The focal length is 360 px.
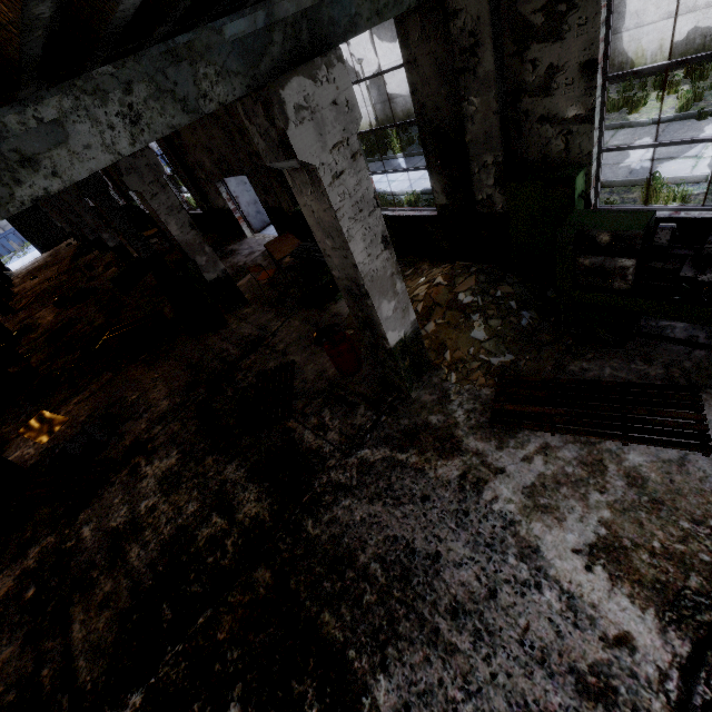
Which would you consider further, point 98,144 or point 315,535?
point 315,535

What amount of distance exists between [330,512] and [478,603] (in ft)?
6.09

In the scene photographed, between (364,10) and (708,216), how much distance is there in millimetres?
4403

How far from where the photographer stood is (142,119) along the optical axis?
229cm

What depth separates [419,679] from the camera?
300cm

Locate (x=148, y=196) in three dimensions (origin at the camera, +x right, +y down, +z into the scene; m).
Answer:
(-4.28, -3.29, 7.34)

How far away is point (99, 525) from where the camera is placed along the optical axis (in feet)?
18.5

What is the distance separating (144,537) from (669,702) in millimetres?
5879

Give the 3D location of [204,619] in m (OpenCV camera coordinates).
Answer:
(-1.71, 2.96, 4.01)

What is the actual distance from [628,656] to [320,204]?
4480mm

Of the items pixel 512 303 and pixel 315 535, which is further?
pixel 512 303

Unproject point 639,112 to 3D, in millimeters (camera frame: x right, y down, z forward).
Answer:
(7326, -6289, 9211)

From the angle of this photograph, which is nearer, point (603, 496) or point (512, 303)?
point (603, 496)

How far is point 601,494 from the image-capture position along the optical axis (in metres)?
3.47

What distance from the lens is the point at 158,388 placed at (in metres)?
8.01

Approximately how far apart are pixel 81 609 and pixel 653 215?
828 centimetres

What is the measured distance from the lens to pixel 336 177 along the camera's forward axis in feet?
10.7

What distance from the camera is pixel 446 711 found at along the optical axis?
281 centimetres

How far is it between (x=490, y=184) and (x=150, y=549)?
23.7 ft

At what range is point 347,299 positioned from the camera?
4.41 metres

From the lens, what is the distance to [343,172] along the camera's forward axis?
130 inches

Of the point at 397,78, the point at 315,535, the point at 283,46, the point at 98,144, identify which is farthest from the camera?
the point at 397,78

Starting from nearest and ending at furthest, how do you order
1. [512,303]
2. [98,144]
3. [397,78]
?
1. [98,144]
2. [512,303]
3. [397,78]
